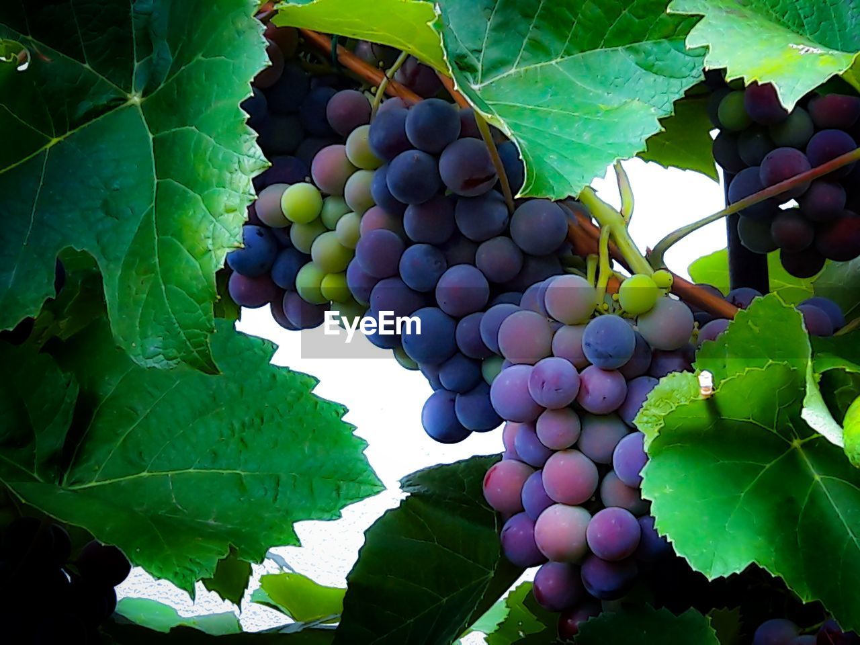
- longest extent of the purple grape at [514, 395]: 16 mm
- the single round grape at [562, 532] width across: 16 mm
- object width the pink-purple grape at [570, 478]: 16 mm
